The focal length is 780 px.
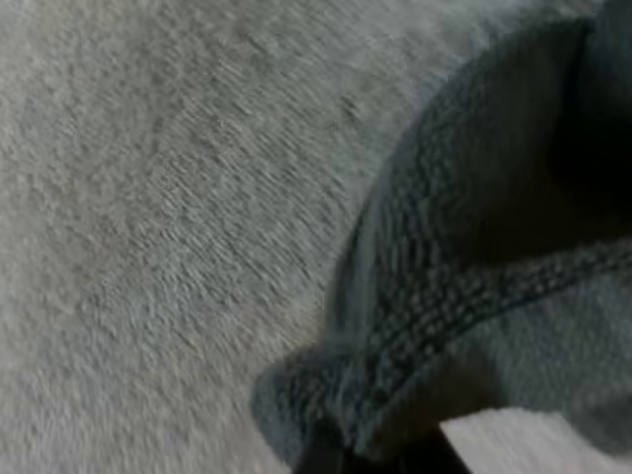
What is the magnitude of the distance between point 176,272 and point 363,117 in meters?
0.086

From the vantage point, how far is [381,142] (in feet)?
0.841

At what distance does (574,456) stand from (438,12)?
0.152 metres

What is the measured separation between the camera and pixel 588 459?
0.260 m

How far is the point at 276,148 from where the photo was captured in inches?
10.42

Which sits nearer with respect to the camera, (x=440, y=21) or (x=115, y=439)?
(x=440, y=21)

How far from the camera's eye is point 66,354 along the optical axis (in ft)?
0.972

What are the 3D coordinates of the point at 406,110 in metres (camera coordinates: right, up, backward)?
(0.029, 0.041, -0.253)

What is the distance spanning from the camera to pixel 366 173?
25.9cm

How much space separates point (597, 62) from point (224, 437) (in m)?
0.180

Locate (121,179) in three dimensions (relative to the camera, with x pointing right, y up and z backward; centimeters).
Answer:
(-6.8, 2.0, -27.9)

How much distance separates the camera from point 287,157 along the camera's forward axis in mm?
264

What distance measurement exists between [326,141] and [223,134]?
0.036 metres

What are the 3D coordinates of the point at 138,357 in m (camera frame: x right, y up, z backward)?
(-0.065, -0.044, -0.290)

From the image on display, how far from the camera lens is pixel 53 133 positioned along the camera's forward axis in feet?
0.925

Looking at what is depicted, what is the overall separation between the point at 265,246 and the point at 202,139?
0.042 metres

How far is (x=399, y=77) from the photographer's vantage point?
25.2cm

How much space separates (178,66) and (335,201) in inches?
2.72

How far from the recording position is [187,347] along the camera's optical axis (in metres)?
0.285
